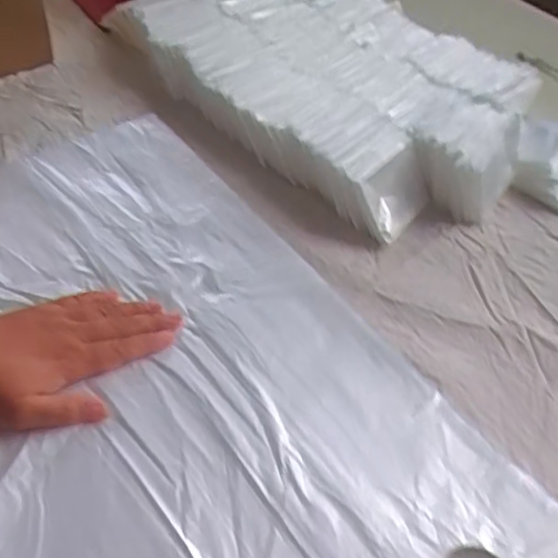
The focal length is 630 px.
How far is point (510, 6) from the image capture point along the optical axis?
73.7 cm

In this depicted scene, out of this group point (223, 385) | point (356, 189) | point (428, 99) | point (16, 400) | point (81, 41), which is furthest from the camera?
point (81, 41)

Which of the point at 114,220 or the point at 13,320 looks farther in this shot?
the point at 114,220

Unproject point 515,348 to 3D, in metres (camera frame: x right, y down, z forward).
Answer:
(0.181, 0.053, 0.485)

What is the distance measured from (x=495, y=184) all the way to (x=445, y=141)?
6.3cm

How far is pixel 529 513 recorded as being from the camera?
1.250 feet

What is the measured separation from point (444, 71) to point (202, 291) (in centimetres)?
34.8

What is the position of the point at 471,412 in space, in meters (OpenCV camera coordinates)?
(0.134, 0.093, 0.441)

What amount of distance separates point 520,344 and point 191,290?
25.6 centimetres

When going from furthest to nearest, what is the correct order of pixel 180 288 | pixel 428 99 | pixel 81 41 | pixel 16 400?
1. pixel 81 41
2. pixel 428 99
3. pixel 180 288
4. pixel 16 400

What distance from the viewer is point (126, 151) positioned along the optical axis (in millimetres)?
572

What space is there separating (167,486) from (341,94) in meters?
0.385

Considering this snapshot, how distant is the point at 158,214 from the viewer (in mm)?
528

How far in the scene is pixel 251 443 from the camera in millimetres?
401

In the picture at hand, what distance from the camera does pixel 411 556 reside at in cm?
36.4

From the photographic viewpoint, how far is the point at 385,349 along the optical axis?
1.516 ft

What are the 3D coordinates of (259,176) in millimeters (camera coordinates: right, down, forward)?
(-19, -100, 611)

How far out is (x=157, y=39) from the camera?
640 mm

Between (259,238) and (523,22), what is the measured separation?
45.6 centimetres

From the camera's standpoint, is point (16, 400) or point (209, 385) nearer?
point (16, 400)

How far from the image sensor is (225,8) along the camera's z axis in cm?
65.8

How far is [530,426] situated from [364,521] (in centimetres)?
14.3

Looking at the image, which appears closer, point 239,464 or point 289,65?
point 239,464
